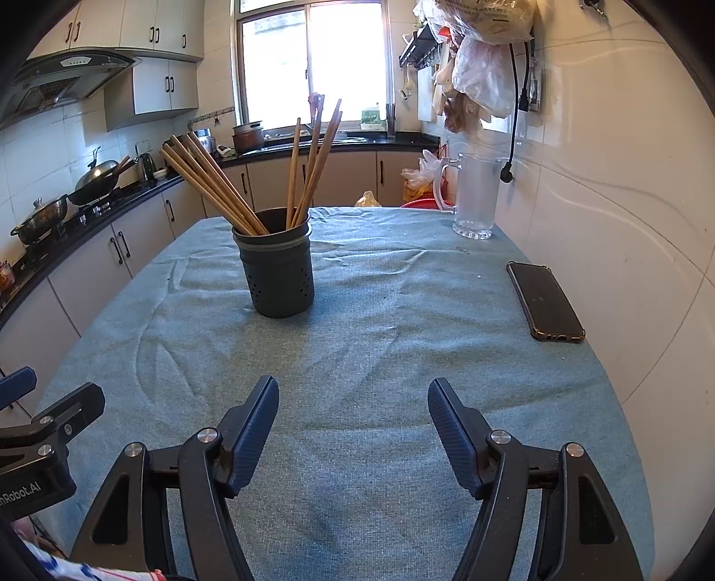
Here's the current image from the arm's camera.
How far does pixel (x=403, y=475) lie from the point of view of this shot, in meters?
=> 0.161 m
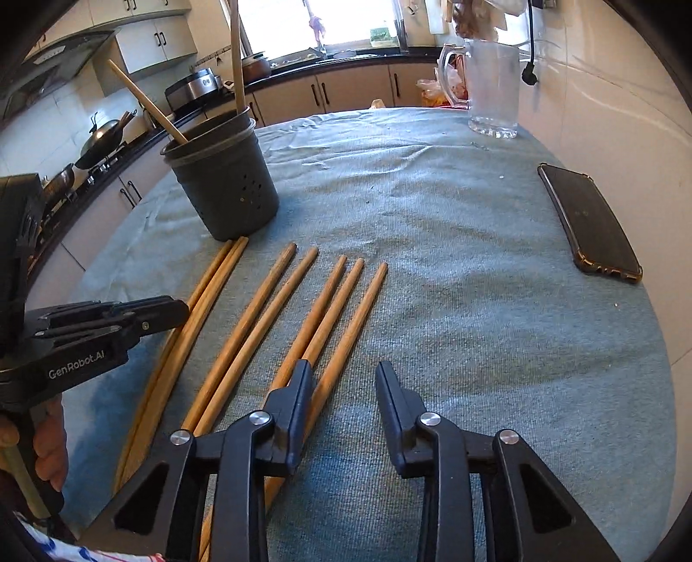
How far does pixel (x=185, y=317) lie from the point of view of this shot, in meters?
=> 0.164 m
